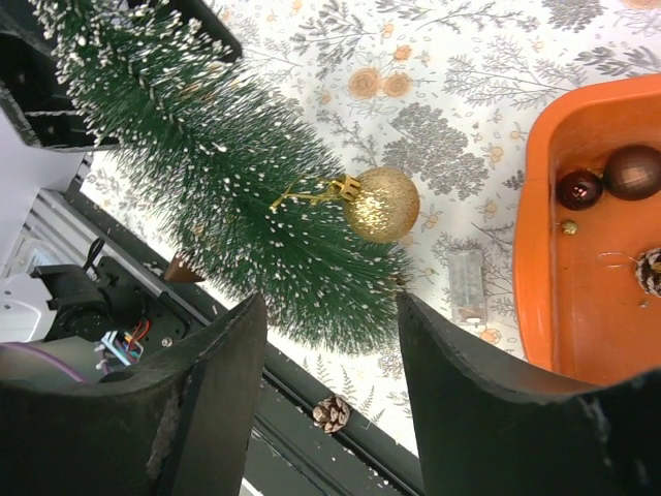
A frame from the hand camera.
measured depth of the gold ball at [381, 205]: 189 millimeters.
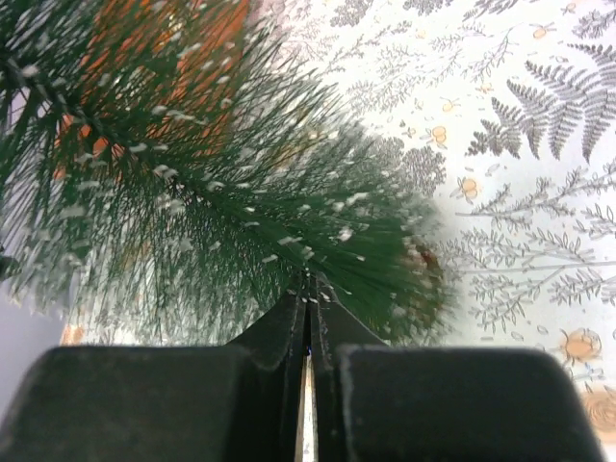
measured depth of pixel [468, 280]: 276 millimeters.
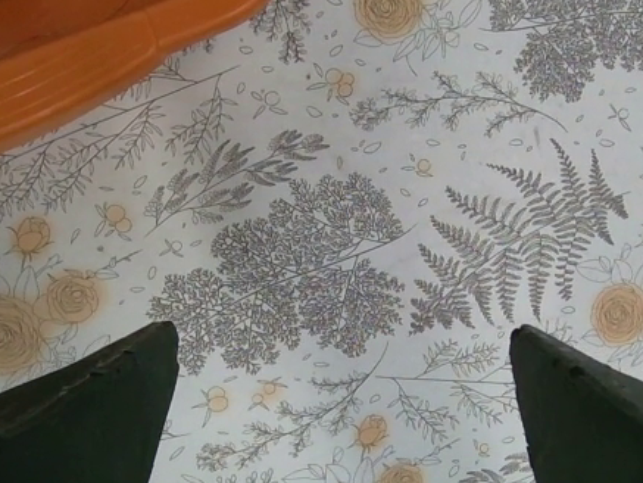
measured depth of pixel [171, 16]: 211 millimeters.
